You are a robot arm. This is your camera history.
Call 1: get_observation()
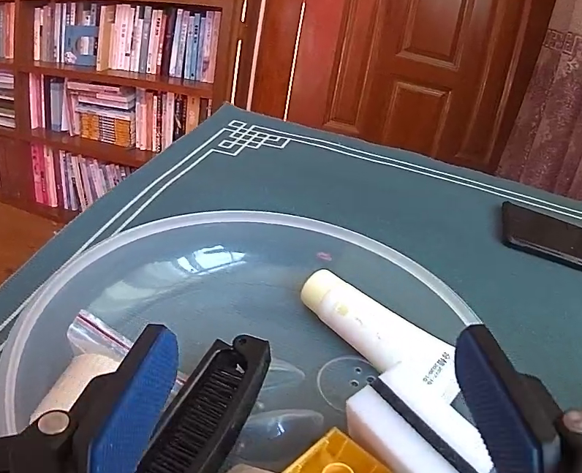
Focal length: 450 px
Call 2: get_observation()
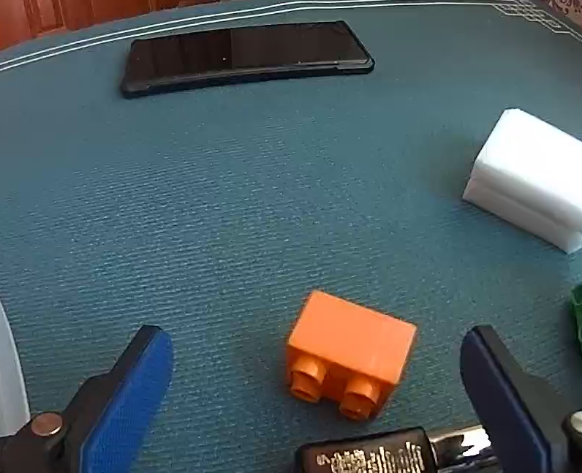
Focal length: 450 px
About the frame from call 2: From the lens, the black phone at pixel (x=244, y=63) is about 26.7 cm away.
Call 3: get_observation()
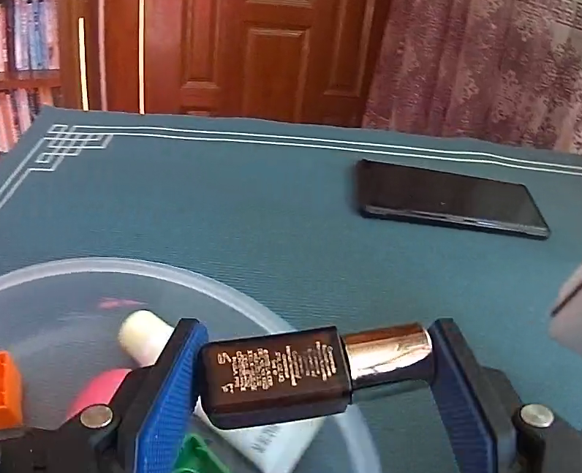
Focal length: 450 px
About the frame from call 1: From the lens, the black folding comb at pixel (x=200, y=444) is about 15.1 cm away.
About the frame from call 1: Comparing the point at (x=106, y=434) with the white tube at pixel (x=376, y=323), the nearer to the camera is the point at (x=106, y=434).
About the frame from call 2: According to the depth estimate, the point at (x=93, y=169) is 21.2 cm from the camera.
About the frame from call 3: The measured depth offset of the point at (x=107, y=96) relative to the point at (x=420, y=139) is 76.3 cm.
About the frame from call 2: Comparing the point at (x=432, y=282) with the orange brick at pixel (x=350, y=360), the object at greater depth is the point at (x=432, y=282).
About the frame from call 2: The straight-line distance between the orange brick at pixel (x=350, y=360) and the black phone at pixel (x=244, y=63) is 21.4 cm.
